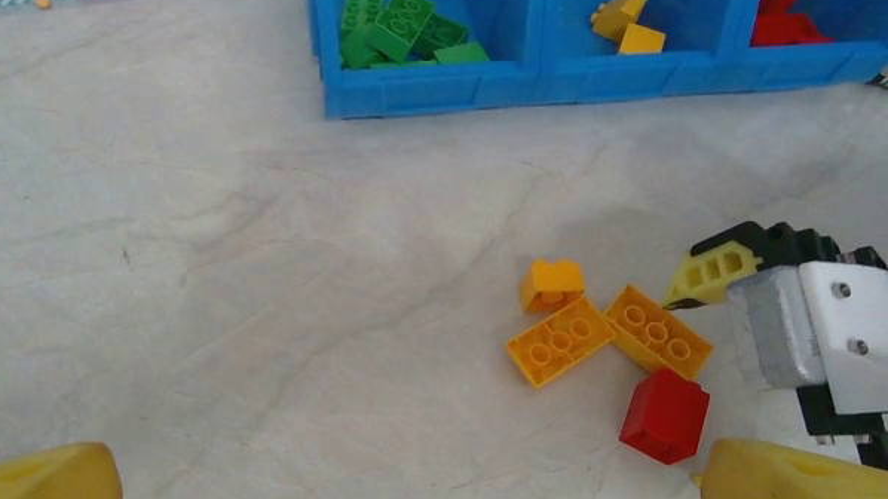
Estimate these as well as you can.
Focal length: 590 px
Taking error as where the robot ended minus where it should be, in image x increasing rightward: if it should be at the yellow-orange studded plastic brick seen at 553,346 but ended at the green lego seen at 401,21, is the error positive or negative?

negative

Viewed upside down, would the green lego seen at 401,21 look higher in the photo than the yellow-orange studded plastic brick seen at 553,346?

no

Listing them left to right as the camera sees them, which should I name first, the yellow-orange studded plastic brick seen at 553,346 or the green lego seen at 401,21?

the green lego

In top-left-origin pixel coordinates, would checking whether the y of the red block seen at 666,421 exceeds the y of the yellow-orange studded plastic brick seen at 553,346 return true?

yes

